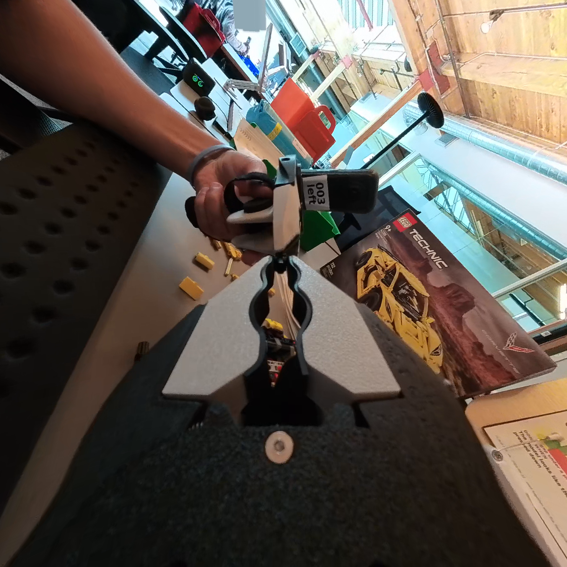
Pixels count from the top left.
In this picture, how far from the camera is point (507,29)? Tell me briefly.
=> Looking through the camera, point (507,29) is about 3055 millimetres away.
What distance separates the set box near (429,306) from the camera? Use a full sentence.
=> In this image, the depth of the set box near (429,306) is roughly 451 millimetres.
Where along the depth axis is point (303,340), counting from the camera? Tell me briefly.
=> By my estimate, point (303,340) is 79 millimetres from the camera.
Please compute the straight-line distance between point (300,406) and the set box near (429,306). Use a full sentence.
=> The real-world distance between point (300,406) and the set box near (429,306) is approximately 346 millimetres.
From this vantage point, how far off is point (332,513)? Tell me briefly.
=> The camera is separated from point (332,513) by 41 millimetres.
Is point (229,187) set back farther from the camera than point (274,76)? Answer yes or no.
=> no
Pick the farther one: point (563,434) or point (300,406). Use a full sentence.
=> When point (563,434) and point (300,406) are compared by camera distance, the farther is point (563,434).
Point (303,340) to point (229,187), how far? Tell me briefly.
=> distance from point (303,340) to point (229,187) is roughly 174 millimetres
